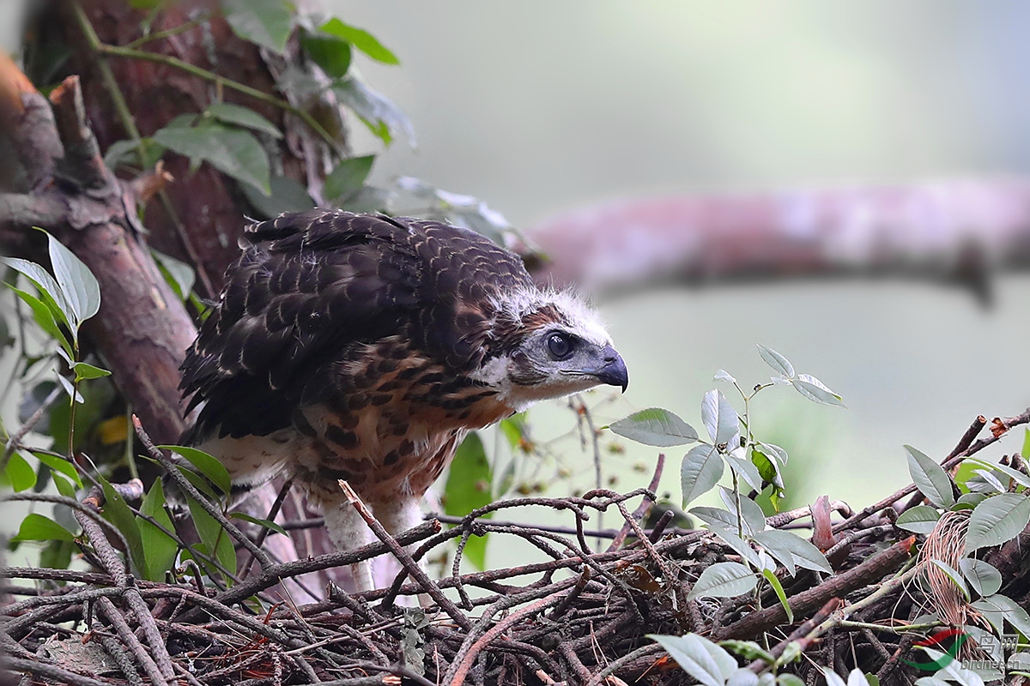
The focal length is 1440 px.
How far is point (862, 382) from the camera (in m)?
1.455
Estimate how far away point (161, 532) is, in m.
0.792
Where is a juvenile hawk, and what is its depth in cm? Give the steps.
Location: (378, 358)
Opposite edges: (184, 392), (597, 321)
Size in the image = sqrt((597 - 184)^2 + (392 - 321)^2) = 419 px
Actual size: about 26.0 cm
Distance from the camera = focal length * actual size / size in the image = 1440 * 26.0 / 419 = 89.4 cm
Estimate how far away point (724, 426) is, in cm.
68.2
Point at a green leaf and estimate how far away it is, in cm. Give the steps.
Location: (469, 490)
Opposite edges: (468, 435), (473, 565)
Size in the image = sqrt((473 - 468)^2 + (565 - 435)^2) = 130 px
Actual size: about 10.0 cm
Distance from the camera = focal length * actual size / size in the image = 1440 * 10.0 / 130 = 110.8 cm
